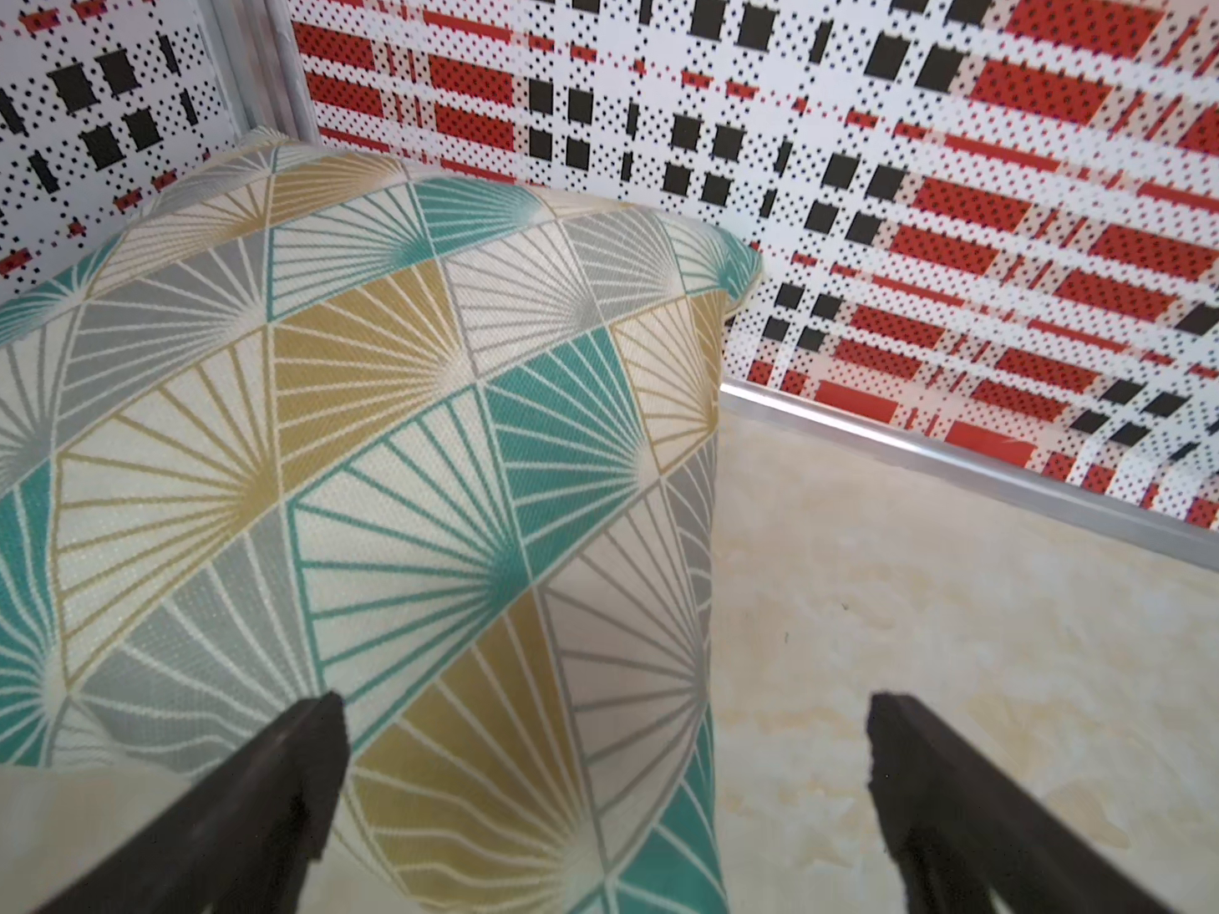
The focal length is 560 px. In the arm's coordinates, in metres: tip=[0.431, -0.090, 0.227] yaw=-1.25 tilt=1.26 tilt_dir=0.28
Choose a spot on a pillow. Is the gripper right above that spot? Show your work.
Pillow: pixel (327, 445)
Spot straight below the gripper: (558, 838)
Gap right in the picture ≈ -0.085 m
Gap up in the picture ≈ 0.093 m
Picture right, in the arm's axes = (cos(yaw), sin(yaw)) = (cos(-1.25), sin(-1.25)) = (0.315, -0.949)
Picture up, in the arm's axes = (-sin(yaw), cos(yaw)) = (0.949, 0.315)
Move = gap right · picture right + gap up · picture up = -0.085 · (0.315, -0.949) + 0.093 · (0.949, 0.315) = (0.061, 0.110) m
Goal = tip + move = (0.431, -0.090) + (0.061, 0.110) = (0.492, 0.020) m
Length of the move = √(0.061² + 0.110²) = 0.126 m
Lined up (within 0.02 m)? 0.126 ≥ 0.02, so no
